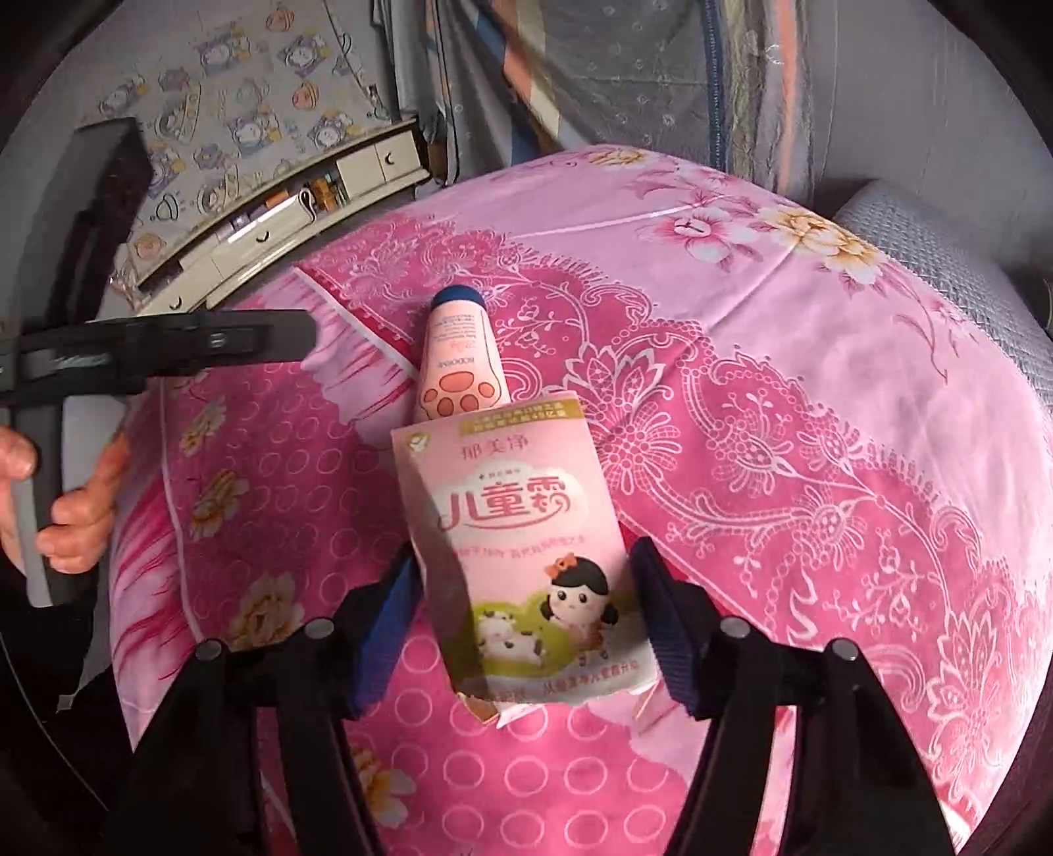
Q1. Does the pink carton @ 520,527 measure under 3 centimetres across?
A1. Nope.

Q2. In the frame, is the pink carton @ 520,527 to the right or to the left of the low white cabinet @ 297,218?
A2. Right.

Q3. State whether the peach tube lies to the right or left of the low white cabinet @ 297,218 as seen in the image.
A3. Right.

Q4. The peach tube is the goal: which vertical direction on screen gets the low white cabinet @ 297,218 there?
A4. Down.

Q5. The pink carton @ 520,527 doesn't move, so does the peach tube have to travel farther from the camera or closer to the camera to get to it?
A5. Closer.

